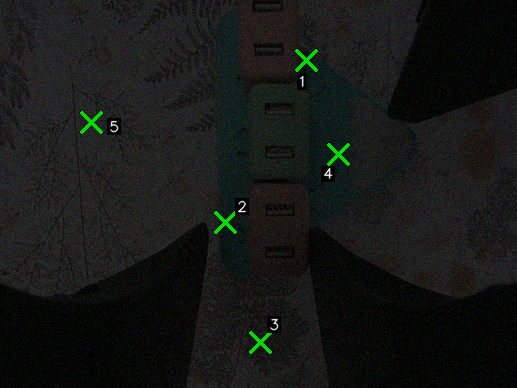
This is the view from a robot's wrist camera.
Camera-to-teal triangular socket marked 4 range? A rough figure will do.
18 centimetres
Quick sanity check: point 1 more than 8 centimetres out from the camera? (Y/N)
Y
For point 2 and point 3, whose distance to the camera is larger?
Point 3
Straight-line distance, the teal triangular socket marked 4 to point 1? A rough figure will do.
6 centimetres
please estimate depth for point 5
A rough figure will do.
19 centimetres
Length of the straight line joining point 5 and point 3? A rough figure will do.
18 centimetres
